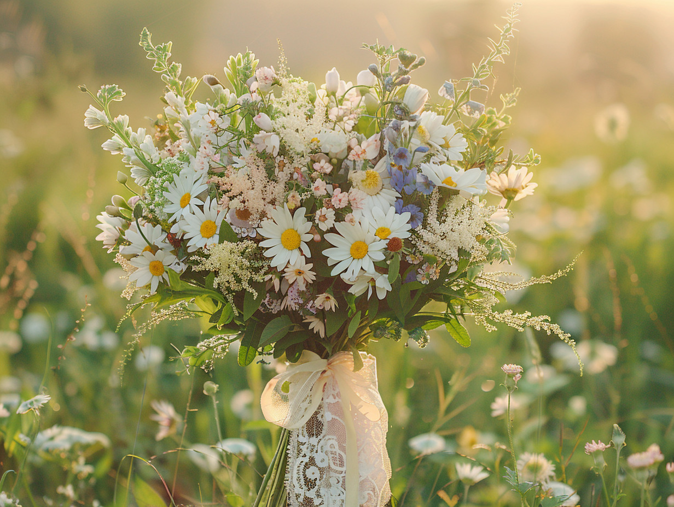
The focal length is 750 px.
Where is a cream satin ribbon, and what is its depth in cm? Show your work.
Position in the image: (308, 396)
Edge pixels: (292, 364), (358, 503)
Size in the image = √((358 − 292)² + (503 − 364)²) = 154 px
Physical size ≈ 12.0 cm
Distance = focal length × physical size / size in the image = 750 × 12.0 / 154 = 58.4 cm
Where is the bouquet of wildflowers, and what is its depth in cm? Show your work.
Position in the image: (315, 217)
Edge pixels: (103, 214), (507, 220)
Size in the image = √((507 − 103)² + (220 − 214)²) = 404 px
Physical size ≈ 27.7 cm
Distance = focal length × physical size / size in the image = 750 × 27.7 / 404 = 51.4 cm
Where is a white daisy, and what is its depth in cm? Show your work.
Position in the image: (456, 177)
Edge pixels: (419, 167), (486, 185)
Size in the image = √((486 − 419)² + (185 − 167)²) = 69 px
Physical size ≈ 4.5 cm
Distance = focal length × physical size / size in the image = 750 × 4.5 / 69 = 48.9 cm
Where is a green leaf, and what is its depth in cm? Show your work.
Position in the image: (249, 343)
Edge pixels: (243, 365), (256, 321)
Size in the image = √((256 − 243)² + (365 − 321)²) = 46 px
Physical size ≈ 3.3 cm
Distance = focal length × physical size / size in the image = 750 × 3.3 / 46 = 53.8 cm
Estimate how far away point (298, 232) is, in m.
0.490
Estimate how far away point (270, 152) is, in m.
0.490
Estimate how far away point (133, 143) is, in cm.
54.5
